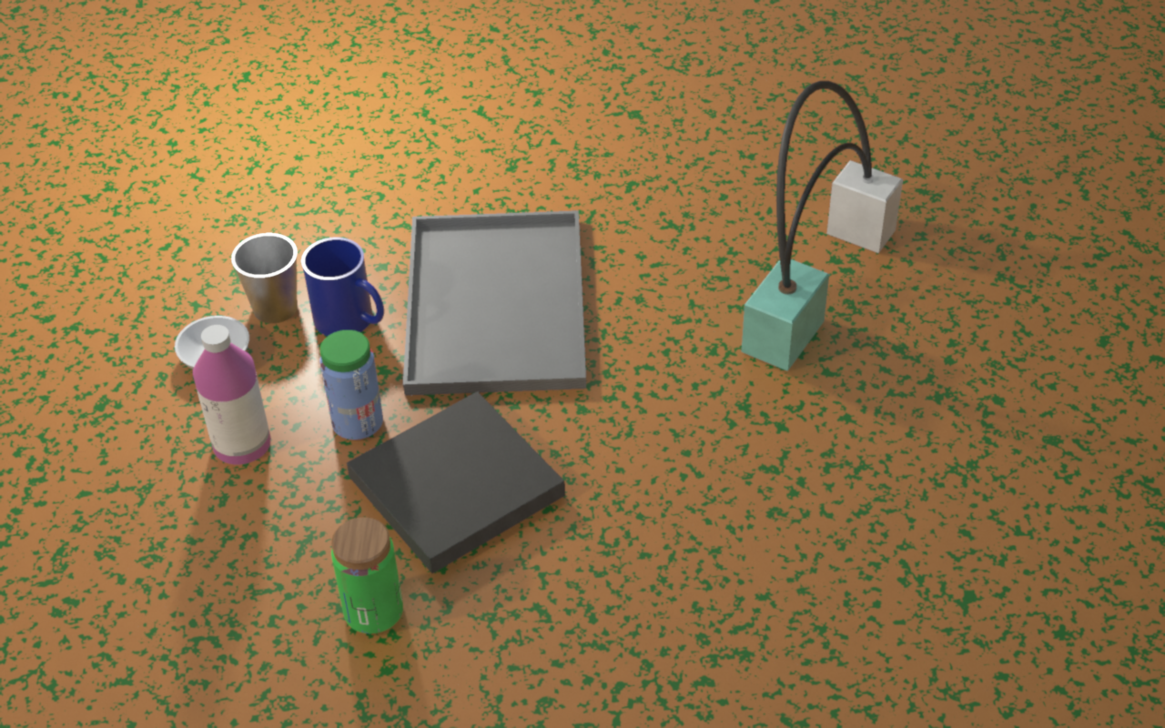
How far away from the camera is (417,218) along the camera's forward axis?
2233 millimetres

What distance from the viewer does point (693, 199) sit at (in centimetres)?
227.7

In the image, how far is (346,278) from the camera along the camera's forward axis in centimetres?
204.5

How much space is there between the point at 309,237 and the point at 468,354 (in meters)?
0.311

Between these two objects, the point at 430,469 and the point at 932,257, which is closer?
the point at 430,469

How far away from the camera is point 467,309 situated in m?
2.136

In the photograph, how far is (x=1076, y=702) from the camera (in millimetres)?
1727

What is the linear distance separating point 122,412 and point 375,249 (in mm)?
395

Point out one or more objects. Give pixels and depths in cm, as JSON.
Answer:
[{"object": "mug", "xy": [339, 287], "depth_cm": 205.0}, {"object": "cup", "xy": [268, 276], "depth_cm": 205.8}]

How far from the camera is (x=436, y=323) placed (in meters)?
2.120

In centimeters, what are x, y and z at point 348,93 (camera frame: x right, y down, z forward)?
(-33.7, -39.0, 245.5)

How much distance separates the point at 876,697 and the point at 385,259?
869 millimetres

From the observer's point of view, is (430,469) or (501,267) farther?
(501,267)

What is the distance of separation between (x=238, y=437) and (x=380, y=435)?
0.546 ft

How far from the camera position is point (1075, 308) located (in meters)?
2.120

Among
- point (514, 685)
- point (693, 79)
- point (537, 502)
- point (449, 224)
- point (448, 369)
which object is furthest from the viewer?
point (693, 79)

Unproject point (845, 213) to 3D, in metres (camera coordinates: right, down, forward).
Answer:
(0.336, -0.193, 2.181)

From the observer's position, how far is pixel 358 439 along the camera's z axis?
78.48 inches
